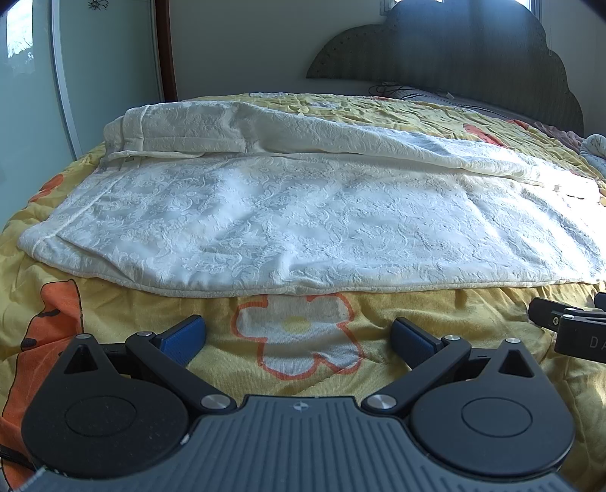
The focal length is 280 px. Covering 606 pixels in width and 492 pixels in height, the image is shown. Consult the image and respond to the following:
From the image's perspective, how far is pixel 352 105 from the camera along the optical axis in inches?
22.18

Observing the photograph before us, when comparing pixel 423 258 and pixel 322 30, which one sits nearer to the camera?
pixel 423 258

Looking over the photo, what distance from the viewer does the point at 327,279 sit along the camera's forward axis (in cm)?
15.3

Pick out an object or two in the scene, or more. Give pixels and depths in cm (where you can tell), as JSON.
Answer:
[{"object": "thick band", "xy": [265, 133]}, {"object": "white embossed towel", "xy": [311, 223], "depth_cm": 19.4}]

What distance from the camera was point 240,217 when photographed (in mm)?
202

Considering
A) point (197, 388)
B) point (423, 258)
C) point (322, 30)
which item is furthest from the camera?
point (322, 30)

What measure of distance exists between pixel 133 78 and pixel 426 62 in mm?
1388

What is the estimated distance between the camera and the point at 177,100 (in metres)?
1.278

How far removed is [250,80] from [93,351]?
1.487m

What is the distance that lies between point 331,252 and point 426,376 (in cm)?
10.8

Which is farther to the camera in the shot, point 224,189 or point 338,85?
point 338,85

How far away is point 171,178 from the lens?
251 mm

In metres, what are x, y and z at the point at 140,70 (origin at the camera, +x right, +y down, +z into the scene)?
(-0.741, -0.856, 0.950)

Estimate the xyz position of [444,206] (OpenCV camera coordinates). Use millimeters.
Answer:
(120, -40, 213)

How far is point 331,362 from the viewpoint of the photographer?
0.123 metres

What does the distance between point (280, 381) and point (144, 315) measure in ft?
0.288

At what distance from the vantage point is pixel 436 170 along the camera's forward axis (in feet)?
0.841

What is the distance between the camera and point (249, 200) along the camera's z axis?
21.9 cm
